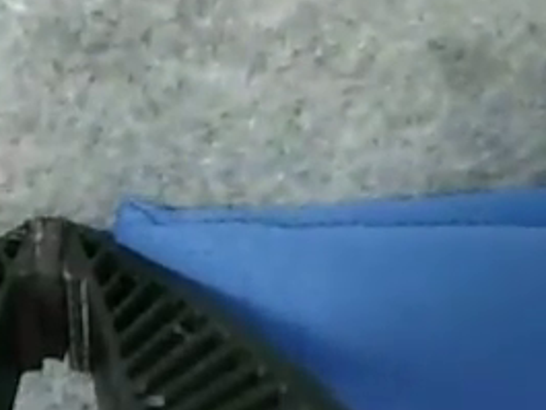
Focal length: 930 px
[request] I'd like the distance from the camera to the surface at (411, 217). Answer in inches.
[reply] 5in
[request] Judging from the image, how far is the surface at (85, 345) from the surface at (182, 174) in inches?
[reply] 1in
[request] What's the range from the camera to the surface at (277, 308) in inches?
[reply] 5in
